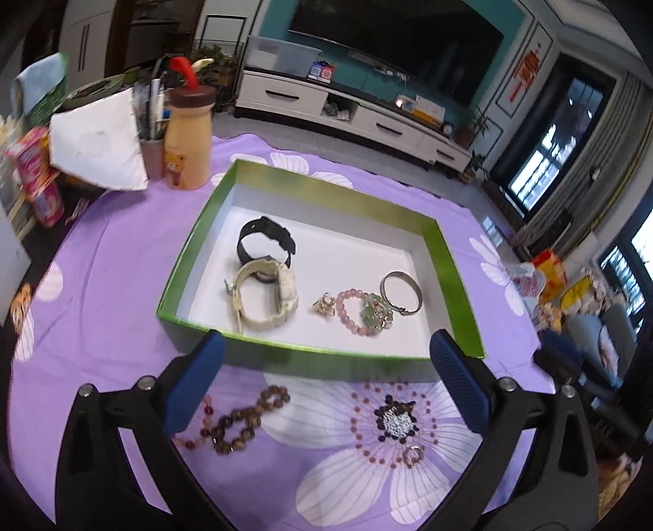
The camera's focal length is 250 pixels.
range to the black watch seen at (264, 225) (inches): 8.6
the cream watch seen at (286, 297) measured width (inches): 2.3
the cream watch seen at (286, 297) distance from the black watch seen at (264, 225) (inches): 2.6
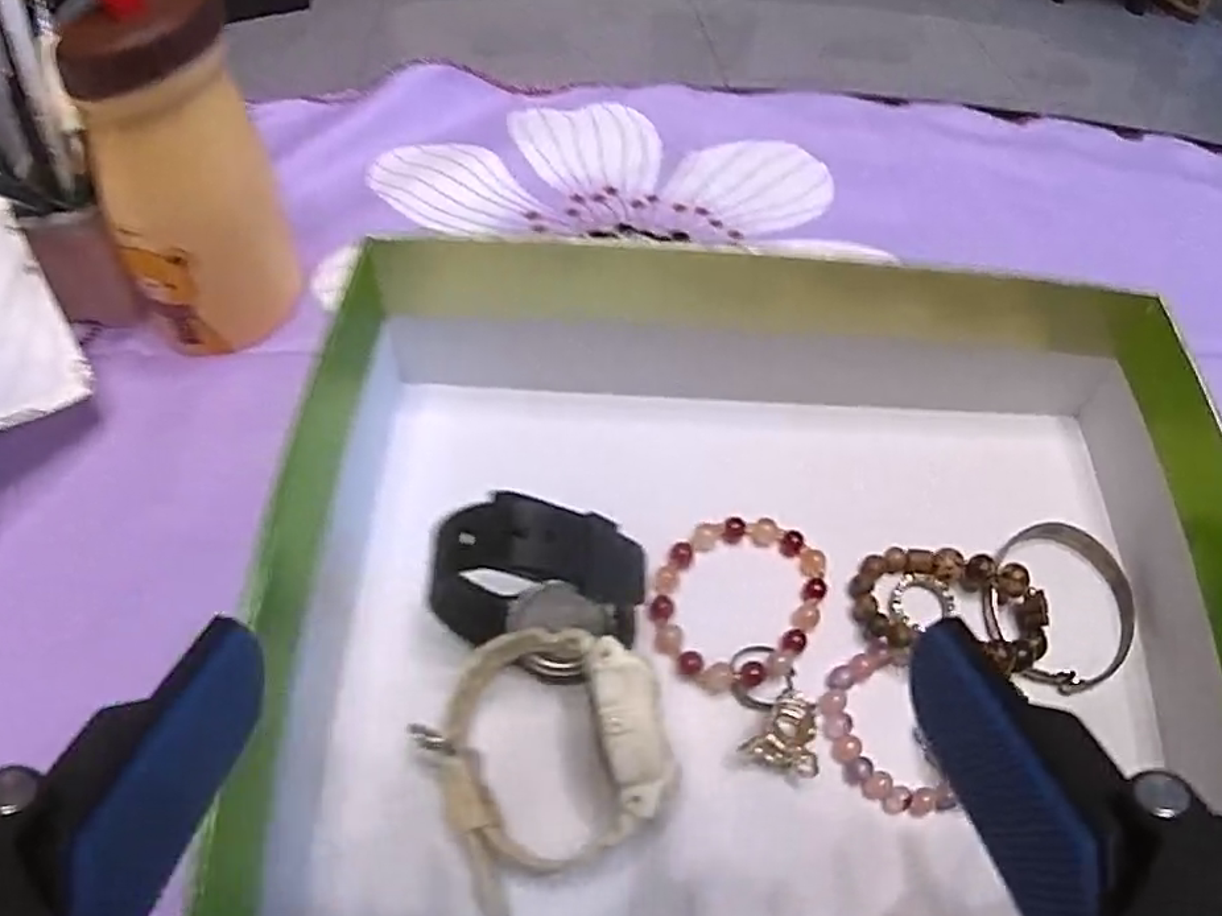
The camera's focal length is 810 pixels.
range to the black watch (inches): 7.5
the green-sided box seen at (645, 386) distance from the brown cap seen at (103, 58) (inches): 8.5
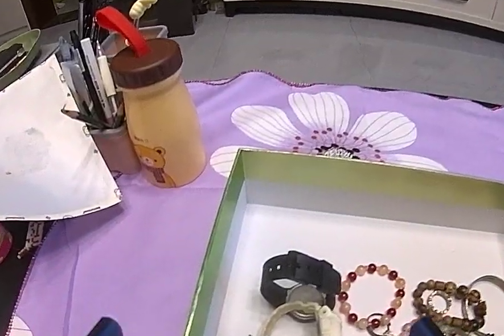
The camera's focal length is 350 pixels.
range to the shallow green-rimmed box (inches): 12.2
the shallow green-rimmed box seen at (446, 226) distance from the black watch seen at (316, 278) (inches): 6.7
